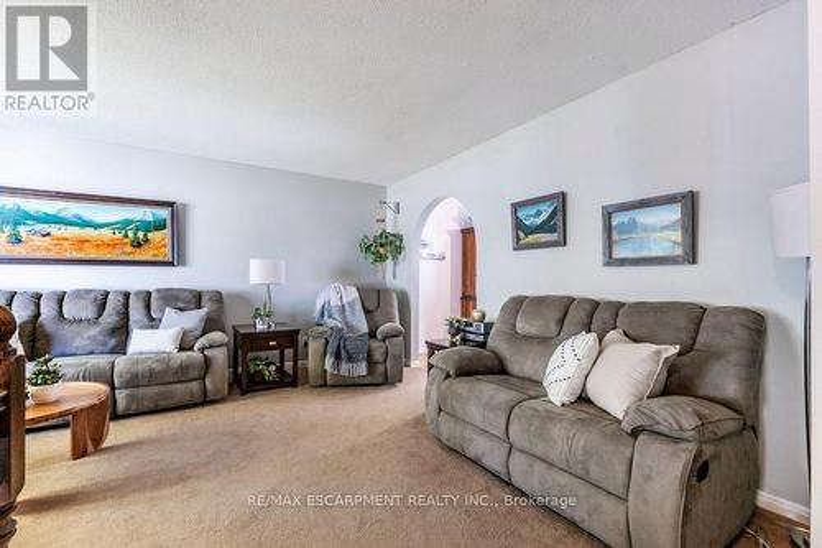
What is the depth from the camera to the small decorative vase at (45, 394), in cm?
236.7
